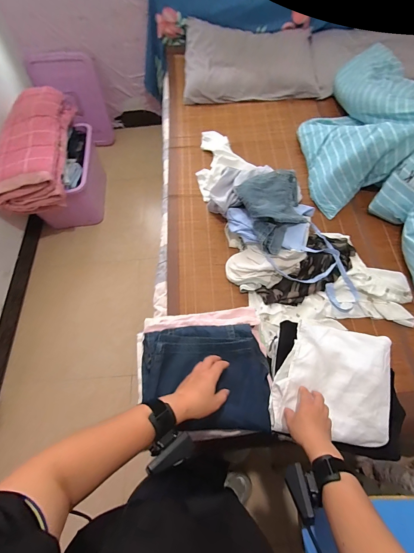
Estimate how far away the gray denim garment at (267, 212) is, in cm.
102.0
